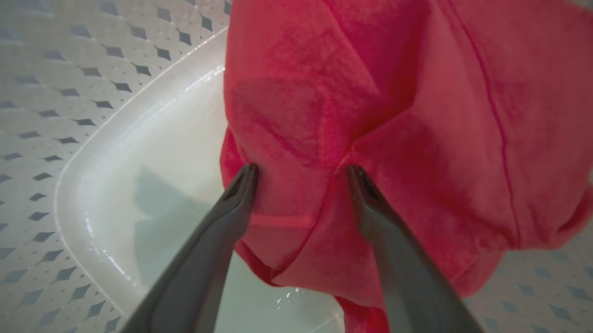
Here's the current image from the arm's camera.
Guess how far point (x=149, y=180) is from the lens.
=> 13.3 centimetres.
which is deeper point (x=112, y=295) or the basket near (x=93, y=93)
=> Point (x=112, y=295).
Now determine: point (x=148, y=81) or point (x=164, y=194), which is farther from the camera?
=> Point (x=164, y=194).
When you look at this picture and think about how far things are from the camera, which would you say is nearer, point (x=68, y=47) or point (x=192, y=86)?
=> Point (x=68, y=47).
